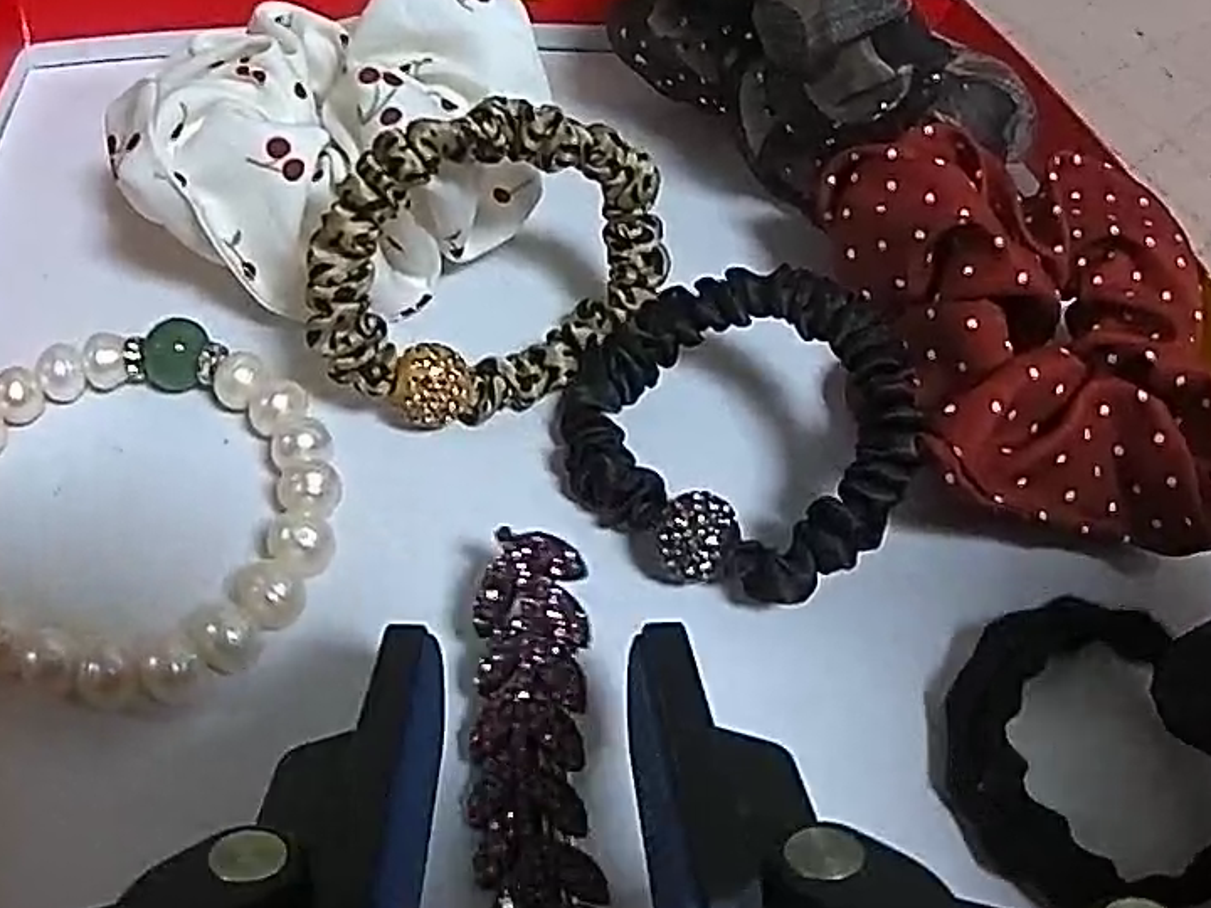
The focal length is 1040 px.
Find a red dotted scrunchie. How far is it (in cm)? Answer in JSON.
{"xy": [1047, 316], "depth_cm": 16.9}
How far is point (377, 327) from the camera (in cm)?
15.8
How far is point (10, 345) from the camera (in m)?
0.17
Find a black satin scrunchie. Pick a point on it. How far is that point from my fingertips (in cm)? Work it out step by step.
Where the fingertips would meet: at (537, 660), depth: about 13.1 cm
Black satin scrunchie: at (700, 537), depth: about 15.1 cm
Ahead = object depth - fingertip depth = 15.1 - 13.1 = 2.0 cm
Right of the fingertips: about 2.4 cm
Down from the fingertips: about -1.3 cm
Distance = sqrt(ahead^2 + right^2 + down^2) = sqrt(2.0^2 + 2.4^2 + (-1.3)^2) = 3.4 cm
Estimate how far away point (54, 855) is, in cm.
11.6
